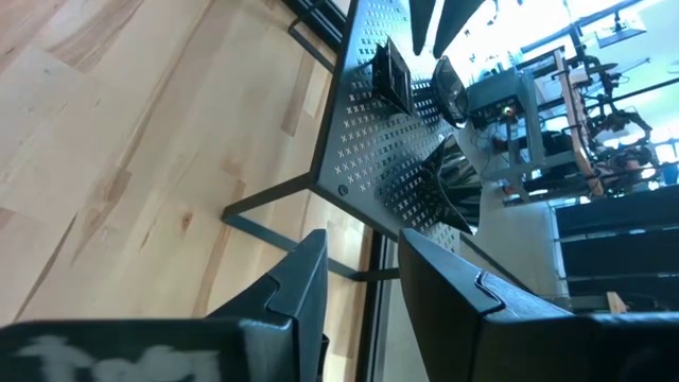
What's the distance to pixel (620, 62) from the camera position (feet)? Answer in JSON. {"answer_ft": 11.1}
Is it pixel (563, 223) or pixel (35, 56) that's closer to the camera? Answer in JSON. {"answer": "pixel (35, 56)"}
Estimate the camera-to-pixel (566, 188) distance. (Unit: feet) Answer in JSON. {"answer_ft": 10.6}
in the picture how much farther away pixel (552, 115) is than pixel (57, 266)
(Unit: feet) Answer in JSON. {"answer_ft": 10.1}
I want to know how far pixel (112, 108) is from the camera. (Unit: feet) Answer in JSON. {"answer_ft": 1.0}
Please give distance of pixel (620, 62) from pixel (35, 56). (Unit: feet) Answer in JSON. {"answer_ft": 14.8}
